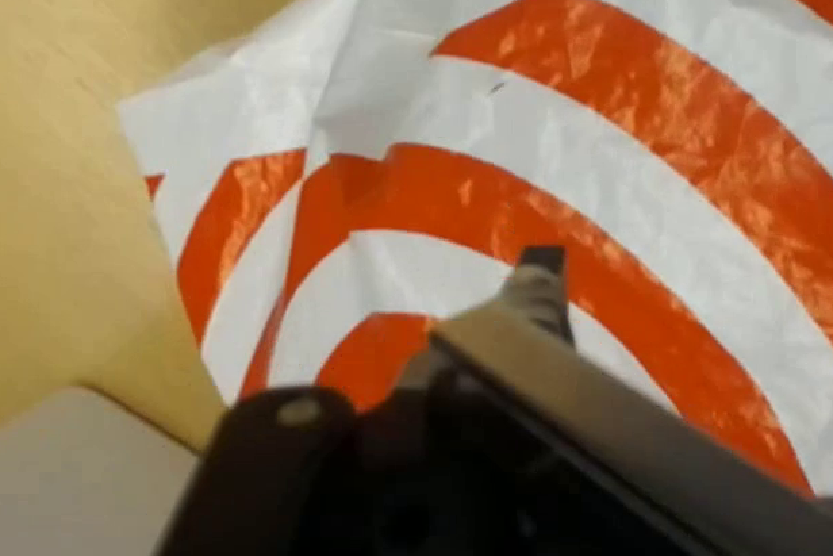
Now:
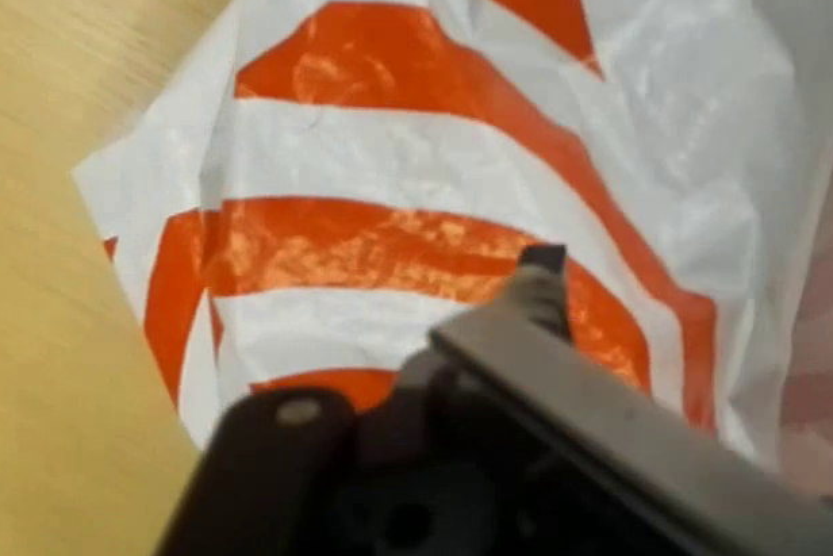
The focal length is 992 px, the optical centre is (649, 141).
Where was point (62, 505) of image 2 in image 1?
out of view
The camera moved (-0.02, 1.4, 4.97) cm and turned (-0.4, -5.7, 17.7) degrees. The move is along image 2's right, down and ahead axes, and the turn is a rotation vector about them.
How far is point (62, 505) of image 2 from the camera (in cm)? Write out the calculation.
Same point in image 1: out of view, so can't triangulate
Depth by eye ≈ 46.0 cm
